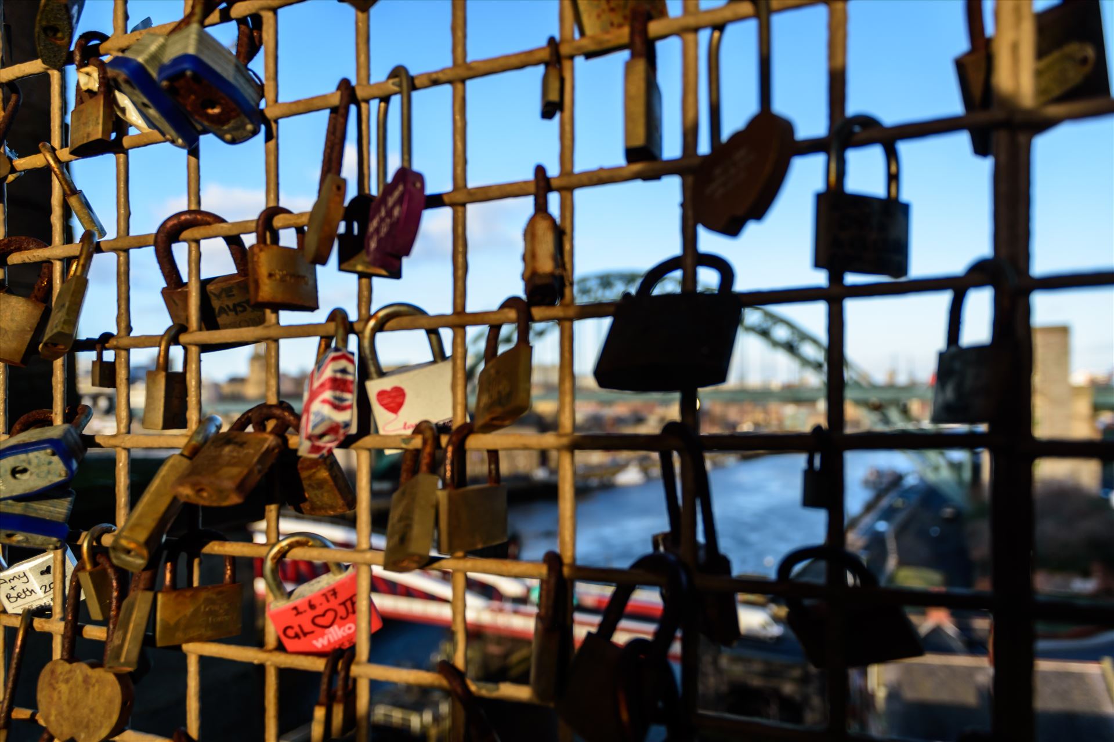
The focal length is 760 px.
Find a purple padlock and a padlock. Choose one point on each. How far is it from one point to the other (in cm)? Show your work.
Purple padlock: at (394, 193), depth ≈ 29.3 cm
Padlock: at (706, 550), depth ≈ 27.5 cm
Gap across the image ≈ 17.6 cm
Depth gap = 29.3 - 27.5 = 1.8 cm
Total distance = √(gap across the image² + depth gap²) = √(17.6² + 1.8²) = 17.7 cm
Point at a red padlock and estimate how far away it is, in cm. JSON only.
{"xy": [313, 603], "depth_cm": 32.4}
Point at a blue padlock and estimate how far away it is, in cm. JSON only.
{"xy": [149, 90], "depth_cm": 30.2}
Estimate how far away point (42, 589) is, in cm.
40.0
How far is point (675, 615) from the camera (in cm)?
25.3
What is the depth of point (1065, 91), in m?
0.239
